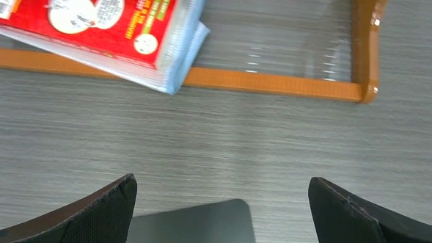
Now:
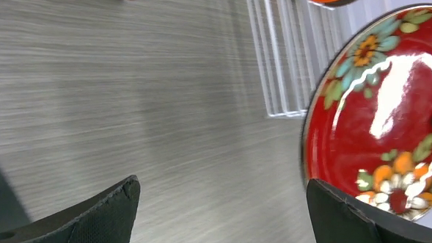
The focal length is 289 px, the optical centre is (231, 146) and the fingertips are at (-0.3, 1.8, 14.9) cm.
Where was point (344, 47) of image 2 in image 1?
out of view
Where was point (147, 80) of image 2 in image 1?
[364, 169]
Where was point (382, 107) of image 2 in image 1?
out of view
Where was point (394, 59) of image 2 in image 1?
out of view
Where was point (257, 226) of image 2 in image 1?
out of view
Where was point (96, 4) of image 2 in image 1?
[336, 107]
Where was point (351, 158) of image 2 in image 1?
out of view
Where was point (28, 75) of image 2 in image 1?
[279, 156]
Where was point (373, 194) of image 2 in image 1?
out of view
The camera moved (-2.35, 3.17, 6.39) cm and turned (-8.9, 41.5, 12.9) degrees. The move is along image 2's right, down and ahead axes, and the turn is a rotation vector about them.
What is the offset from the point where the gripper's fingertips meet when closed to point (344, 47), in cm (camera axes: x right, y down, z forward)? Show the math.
Match in image 1: out of view, so can't triangulate
Estimated depth ≈ 16.3 cm
Right of the camera = (x − centre x) × depth / focal length = (344 − 231) × 16.3 / 289 = 6.4 cm
Down from the camera = (y − centre y) × depth / focal length = (47 − 146) × 16.3 / 289 = -5.6 cm
From the fingertips = (right, down, depth) − fingertips = (6.4, -5.6, 16.3) − (-0.3, 1.8, 14.9) = (6.7, -7.4, 1.4) cm
If I closed now, would that point be between the fingertips? no
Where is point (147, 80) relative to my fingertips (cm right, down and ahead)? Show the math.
Match in image 1: (364, 169)
Lens distortion: small
Corrected for the turn = (364, 169) rotated by (8.9, -41.5, -12.9) degrees = (142, 117)
Shift in y = 117 − 80 = 37 px
Pixels from centre = 117 − 146 = -29 px
Depth = (focal length × move down − pixels from centre × move ahead) / shift = (289 × 3.17 − (-29) × 6.39) / 37 = (916.13 − (-185.31)) / 37 = 1101.44 / 37 = 29.8 cm
Right of the camera ≈ -8.8 cm
Down from the camera ≈ -6.9 cm
From the fingertips = (right, down, depth) − fingertips = (-8.8, -6.9, 29.8) − (-0.3, 1.8, 14.9) = (-8.5, -8.7, 14.9) cm
If I closed now, would that point be between the fingertips? no
